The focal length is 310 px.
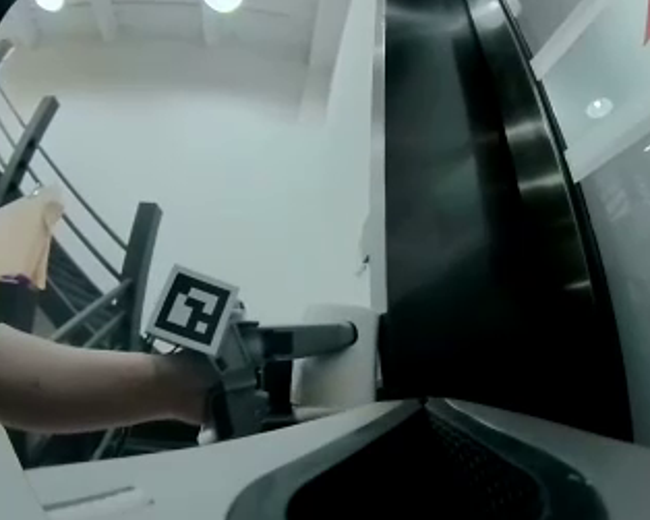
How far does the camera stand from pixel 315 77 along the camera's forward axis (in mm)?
4485

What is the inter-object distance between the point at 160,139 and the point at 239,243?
6.177 feet

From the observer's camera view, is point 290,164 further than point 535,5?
Yes

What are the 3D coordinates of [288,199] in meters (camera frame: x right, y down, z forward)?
(-0.450, -0.718, 3.846)

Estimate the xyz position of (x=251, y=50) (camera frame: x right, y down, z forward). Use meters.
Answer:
(-1.347, -3.289, 4.613)

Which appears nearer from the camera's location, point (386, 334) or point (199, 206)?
point (386, 334)

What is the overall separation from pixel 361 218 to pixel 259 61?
4.985 meters

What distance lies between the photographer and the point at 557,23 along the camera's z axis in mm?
309

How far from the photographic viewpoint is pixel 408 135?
0.409 metres

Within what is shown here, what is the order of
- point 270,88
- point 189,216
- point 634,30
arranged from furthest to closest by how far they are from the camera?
point 270,88, point 189,216, point 634,30

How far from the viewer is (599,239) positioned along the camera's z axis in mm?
265

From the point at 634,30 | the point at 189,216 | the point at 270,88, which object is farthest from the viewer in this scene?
the point at 270,88

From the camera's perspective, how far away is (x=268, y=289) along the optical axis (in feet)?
11.613

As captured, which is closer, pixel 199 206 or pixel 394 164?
pixel 394 164

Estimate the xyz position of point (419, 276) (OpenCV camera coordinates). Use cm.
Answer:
(10.5, 1.9, 34.2)

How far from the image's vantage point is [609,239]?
25.0 centimetres

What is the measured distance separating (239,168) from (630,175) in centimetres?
412.6

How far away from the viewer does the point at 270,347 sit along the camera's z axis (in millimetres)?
295

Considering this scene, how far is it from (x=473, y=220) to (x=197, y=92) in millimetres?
5023

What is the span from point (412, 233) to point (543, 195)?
7.64 inches

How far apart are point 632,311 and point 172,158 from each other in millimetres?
4584

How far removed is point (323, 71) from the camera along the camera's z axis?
4500 millimetres

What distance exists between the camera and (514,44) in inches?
15.88
